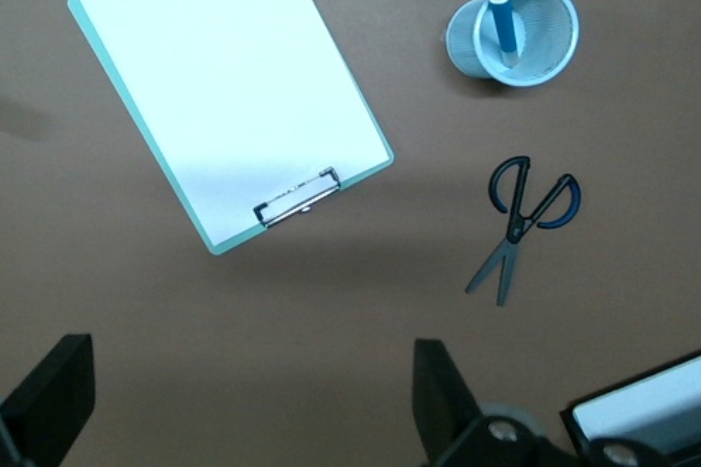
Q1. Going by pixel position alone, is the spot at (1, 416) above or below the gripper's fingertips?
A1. below

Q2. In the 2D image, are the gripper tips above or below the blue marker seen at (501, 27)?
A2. below

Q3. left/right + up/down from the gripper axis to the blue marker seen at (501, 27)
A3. 196 mm to the right and 133 mm up

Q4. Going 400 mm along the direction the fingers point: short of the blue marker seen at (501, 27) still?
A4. no

